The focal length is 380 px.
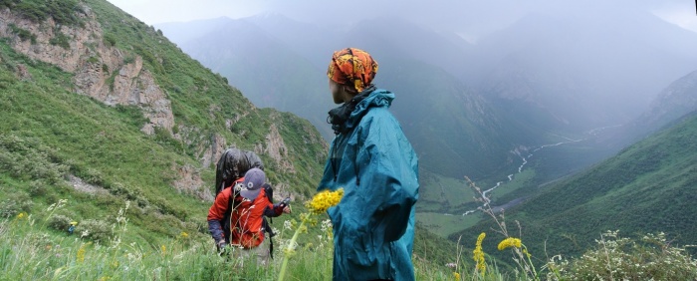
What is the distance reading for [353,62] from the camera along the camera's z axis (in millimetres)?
2449

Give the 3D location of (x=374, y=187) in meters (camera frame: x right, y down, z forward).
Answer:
(0.12, 0.22, 1.75)

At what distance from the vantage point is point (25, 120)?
17.0m

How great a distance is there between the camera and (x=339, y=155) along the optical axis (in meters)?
2.32

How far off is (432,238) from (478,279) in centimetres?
6587

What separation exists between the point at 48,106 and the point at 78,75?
7286 mm

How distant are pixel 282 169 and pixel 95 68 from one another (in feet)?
66.7

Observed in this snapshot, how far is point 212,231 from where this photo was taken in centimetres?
376

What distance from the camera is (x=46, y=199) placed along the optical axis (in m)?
11.9

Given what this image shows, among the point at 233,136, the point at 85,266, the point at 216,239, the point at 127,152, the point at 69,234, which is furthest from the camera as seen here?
the point at 233,136

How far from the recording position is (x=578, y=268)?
4.71 m

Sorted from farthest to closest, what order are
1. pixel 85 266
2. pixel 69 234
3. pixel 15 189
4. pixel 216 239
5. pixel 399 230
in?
pixel 15 189 → pixel 69 234 → pixel 216 239 → pixel 85 266 → pixel 399 230

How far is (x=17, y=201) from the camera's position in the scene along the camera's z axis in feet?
32.8

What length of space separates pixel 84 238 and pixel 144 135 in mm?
17059

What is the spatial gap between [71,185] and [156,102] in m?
15.5

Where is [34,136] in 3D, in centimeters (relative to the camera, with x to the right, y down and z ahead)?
(-1359, -19, 1653)

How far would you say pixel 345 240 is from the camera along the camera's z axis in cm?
181

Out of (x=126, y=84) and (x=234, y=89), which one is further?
(x=234, y=89)

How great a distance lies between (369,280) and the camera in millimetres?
1872

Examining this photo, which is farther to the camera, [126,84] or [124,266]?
[126,84]

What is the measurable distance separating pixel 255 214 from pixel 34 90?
22.2 metres

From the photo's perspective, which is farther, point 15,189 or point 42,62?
point 42,62

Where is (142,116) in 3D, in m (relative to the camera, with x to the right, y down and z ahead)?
(-14.27, -1.69, 26.52)
